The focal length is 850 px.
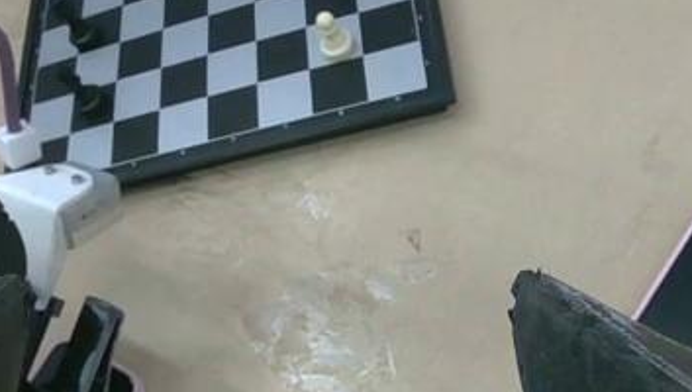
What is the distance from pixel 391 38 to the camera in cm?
53.4

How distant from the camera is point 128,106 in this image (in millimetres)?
574

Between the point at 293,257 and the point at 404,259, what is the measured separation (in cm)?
6.8

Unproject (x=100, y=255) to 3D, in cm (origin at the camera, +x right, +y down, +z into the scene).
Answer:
(-16.1, 3.9, 54.7)

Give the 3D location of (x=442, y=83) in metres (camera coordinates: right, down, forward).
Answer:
(0.055, -0.066, 0.507)

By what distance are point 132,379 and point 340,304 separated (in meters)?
0.131

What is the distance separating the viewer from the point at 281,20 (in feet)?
1.866

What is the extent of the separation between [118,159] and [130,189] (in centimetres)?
2.3

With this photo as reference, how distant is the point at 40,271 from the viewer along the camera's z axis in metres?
0.395

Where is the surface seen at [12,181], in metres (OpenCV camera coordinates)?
(-0.166, -0.007, 0.409)

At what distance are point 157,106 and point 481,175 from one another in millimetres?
221

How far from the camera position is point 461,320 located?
0.457 m

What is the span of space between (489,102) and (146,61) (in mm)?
241

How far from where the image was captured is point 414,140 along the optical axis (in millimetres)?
518

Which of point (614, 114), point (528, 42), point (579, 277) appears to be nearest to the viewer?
point (579, 277)

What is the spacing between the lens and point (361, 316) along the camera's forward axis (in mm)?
475

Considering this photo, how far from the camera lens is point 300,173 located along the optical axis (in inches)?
20.90

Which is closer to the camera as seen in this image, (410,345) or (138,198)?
(410,345)

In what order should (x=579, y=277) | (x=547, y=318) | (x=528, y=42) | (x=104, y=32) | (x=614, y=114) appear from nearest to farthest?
(x=547, y=318)
(x=579, y=277)
(x=614, y=114)
(x=528, y=42)
(x=104, y=32)

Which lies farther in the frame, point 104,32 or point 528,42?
point 104,32

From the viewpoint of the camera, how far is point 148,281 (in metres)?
0.527

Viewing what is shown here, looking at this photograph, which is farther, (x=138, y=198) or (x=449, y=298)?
(x=138, y=198)

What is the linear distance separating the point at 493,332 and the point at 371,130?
150 mm
